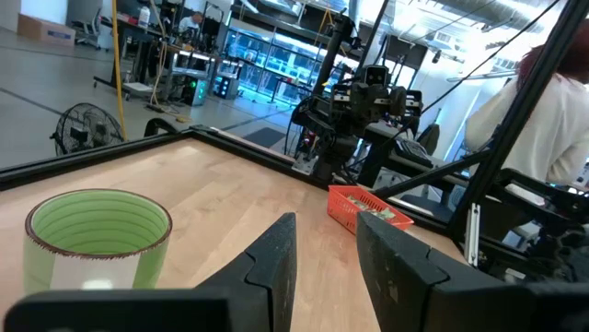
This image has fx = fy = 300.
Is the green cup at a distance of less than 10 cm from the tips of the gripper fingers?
no

